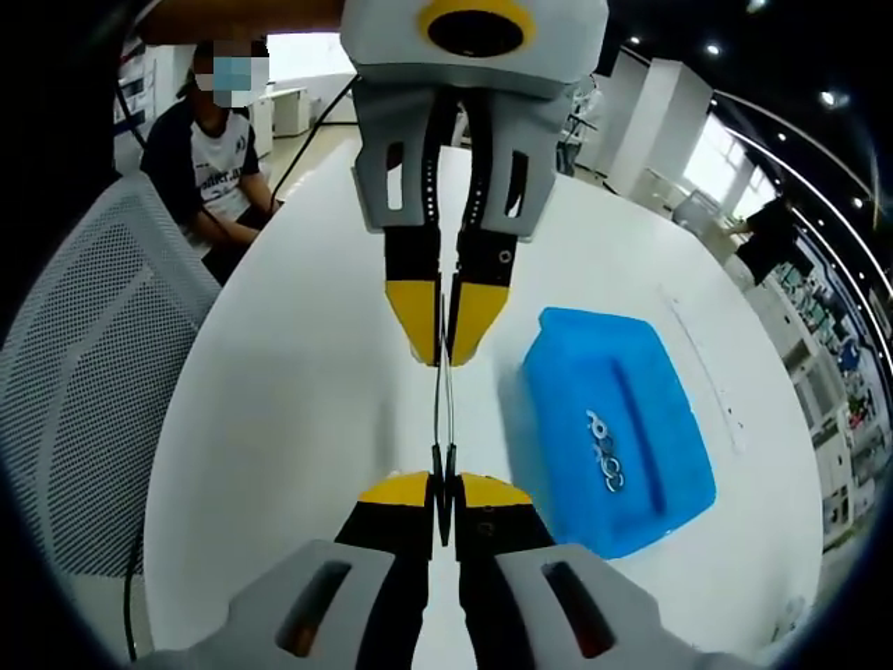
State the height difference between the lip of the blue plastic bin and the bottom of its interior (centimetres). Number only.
5.0

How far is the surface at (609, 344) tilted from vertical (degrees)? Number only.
4

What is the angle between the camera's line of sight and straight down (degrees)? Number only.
41

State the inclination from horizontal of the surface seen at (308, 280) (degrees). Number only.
0

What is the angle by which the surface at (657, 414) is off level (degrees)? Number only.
84

